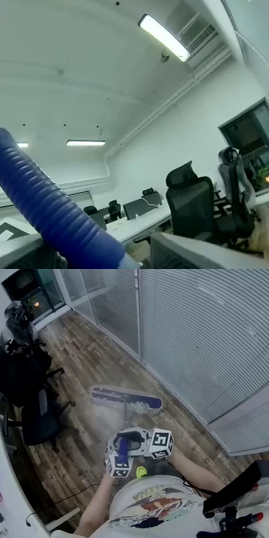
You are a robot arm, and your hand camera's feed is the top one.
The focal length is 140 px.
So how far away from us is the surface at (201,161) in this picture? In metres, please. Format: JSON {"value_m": 3.40}
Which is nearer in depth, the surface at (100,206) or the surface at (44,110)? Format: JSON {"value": "surface at (44,110)"}
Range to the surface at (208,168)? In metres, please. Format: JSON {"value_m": 3.28}
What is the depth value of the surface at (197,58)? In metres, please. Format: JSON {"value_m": 3.03}
